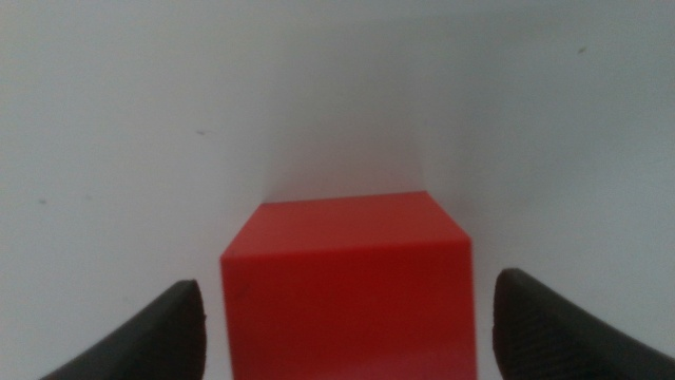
The gripper should point straight at the red cube at (348, 285). How far must it move in each in-plane direction in cm? Answer in a sentence.
Lining up the fingers on the red cube at (348, 285) means moving them 0.2 cm to the left and 2.0 cm up.
